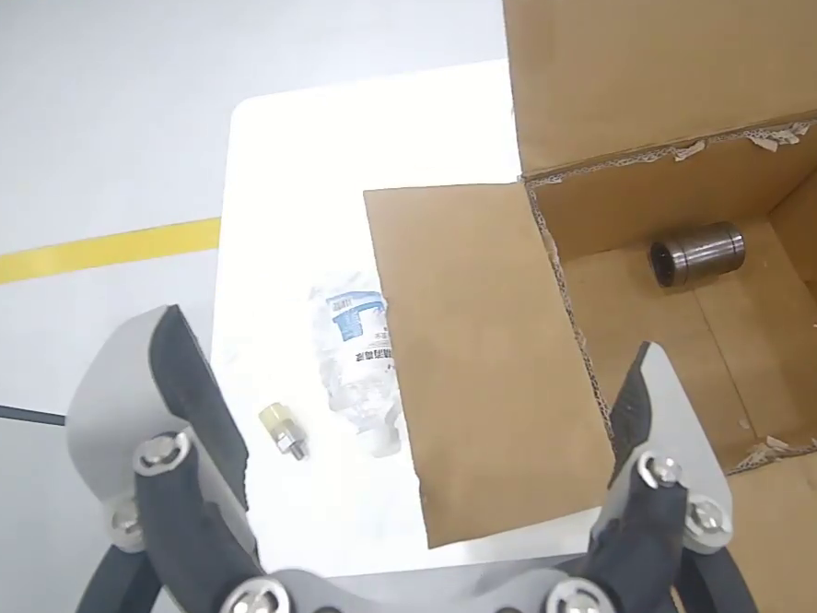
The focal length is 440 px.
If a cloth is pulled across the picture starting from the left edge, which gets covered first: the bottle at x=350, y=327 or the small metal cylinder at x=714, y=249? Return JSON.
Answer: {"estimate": "the bottle"}
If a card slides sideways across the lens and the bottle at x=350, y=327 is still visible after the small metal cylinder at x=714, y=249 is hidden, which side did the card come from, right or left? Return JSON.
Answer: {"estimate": "right"}
